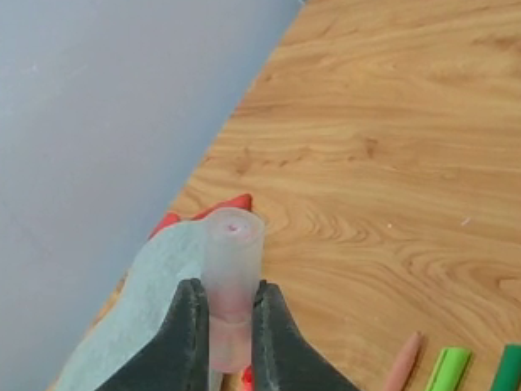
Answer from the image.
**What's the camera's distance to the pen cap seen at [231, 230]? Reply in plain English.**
Looking through the camera, the pen cap seen at [231, 230] is about 13.0 cm away.

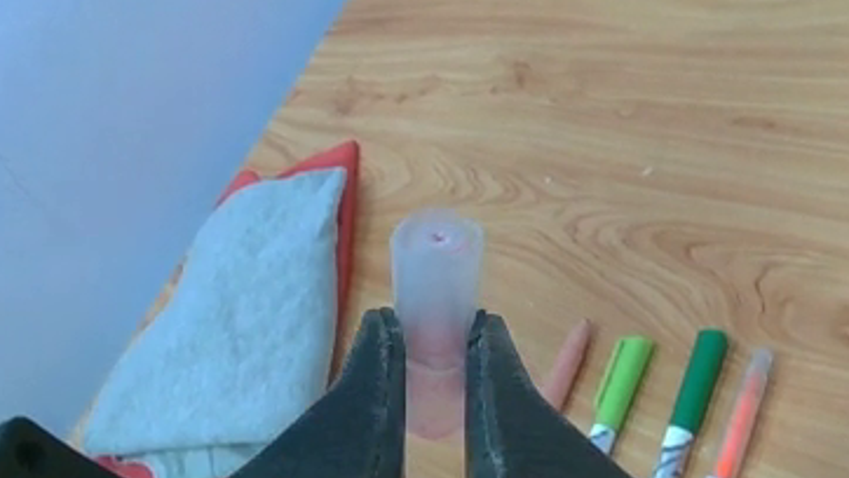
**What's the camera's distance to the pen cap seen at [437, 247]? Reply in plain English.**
Looking through the camera, the pen cap seen at [437, 247] is about 12.8 cm away.

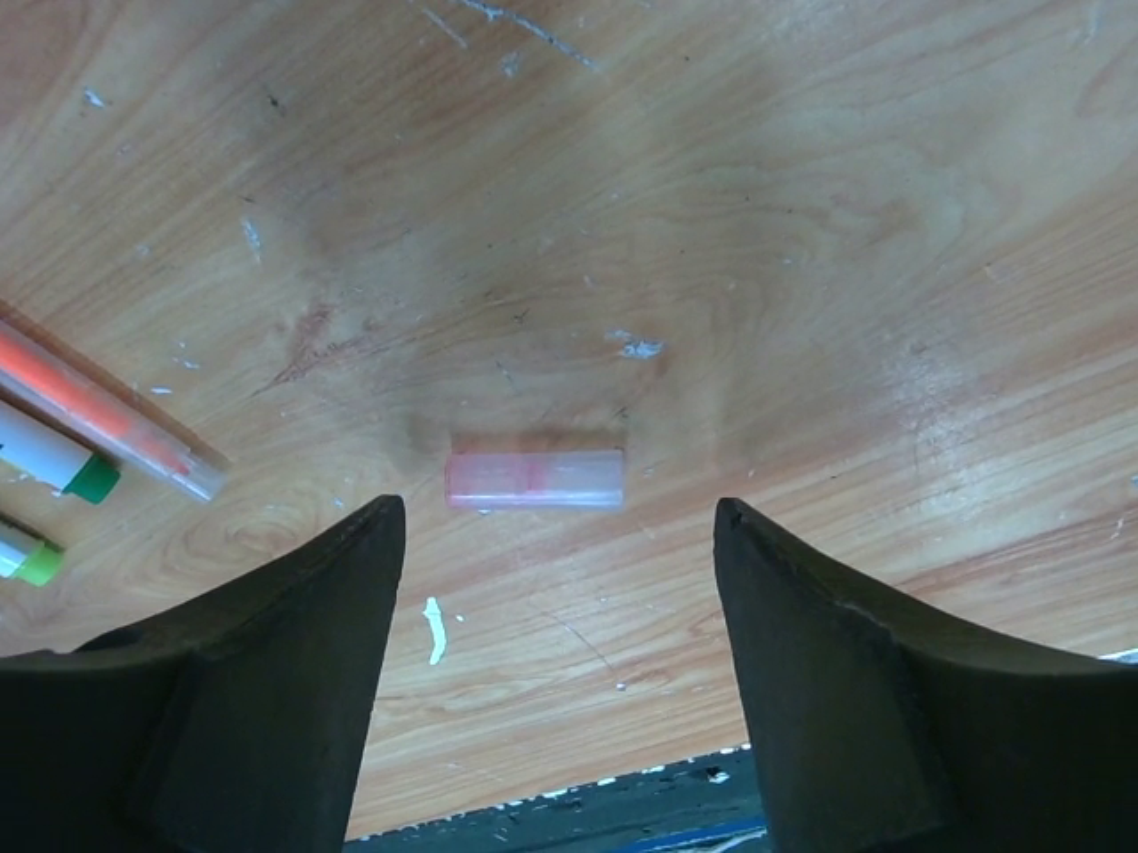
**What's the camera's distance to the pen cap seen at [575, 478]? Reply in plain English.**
Looking through the camera, the pen cap seen at [575, 478] is about 14.9 cm away.

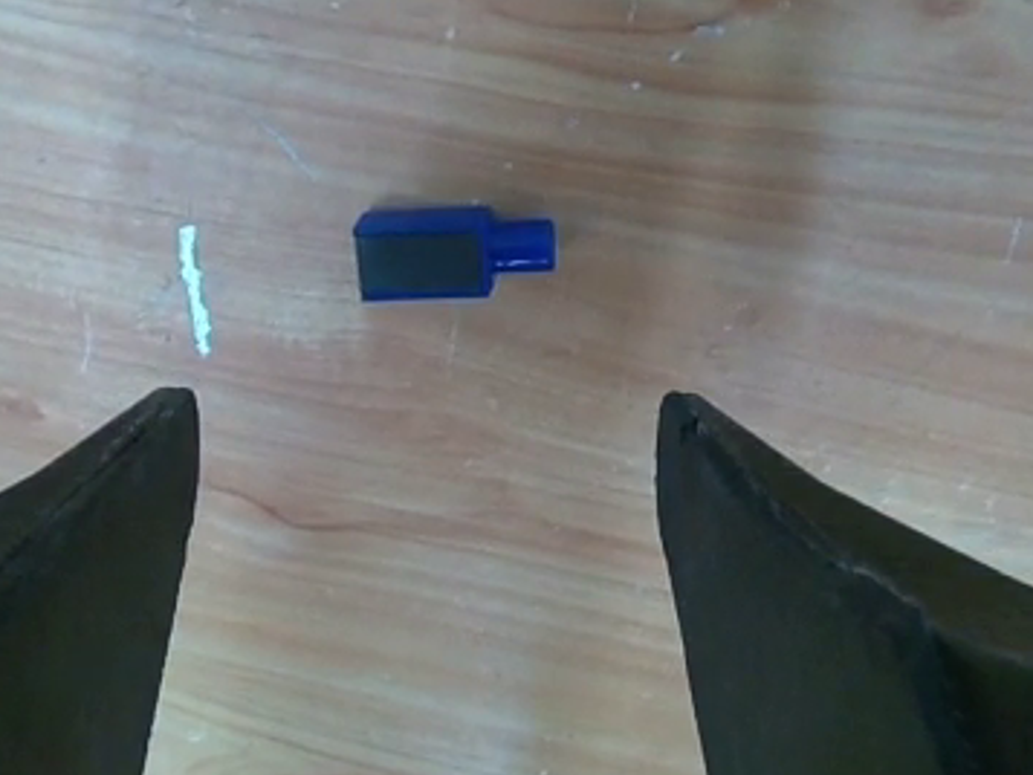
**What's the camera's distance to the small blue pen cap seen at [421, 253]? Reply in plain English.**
Looking through the camera, the small blue pen cap seen at [421, 253] is about 18.8 cm away.

